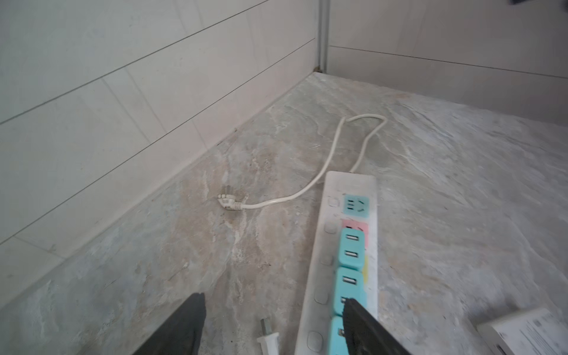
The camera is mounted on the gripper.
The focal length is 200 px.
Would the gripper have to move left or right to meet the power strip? right
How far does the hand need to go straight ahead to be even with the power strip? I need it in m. 0.216
